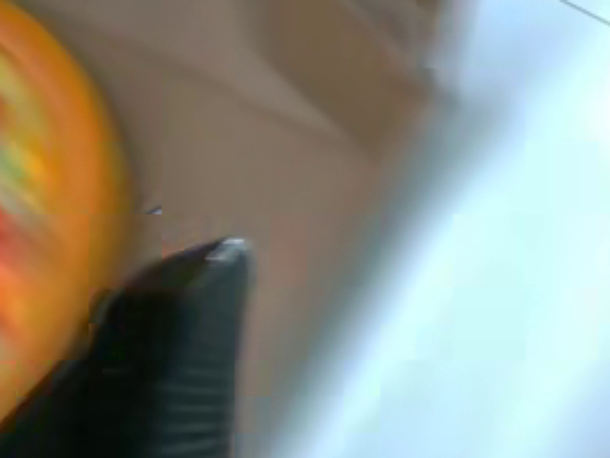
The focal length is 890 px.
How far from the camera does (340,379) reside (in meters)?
0.220

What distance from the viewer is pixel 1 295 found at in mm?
204

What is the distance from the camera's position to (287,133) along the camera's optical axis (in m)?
0.239

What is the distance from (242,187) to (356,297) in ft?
0.134

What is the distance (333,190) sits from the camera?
0.234 meters

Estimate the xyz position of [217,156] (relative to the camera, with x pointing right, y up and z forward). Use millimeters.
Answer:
(-23, 19, 237)

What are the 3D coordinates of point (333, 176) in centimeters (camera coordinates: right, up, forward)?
(0.8, 1.4, 23.5)

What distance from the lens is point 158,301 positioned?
0.264 ft

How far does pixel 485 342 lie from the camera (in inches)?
8.86

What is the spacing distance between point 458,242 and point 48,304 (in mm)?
103

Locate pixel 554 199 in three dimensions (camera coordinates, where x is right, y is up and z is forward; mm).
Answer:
(70, 8, 244)

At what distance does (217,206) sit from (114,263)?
3.0 centimetres

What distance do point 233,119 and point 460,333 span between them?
0.270 ft

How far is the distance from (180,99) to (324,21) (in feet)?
0.145

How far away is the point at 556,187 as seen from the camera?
0.246 meters

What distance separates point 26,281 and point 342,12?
0.104 m

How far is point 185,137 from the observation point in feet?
0.788

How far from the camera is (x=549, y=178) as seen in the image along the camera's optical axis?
0.812 feet
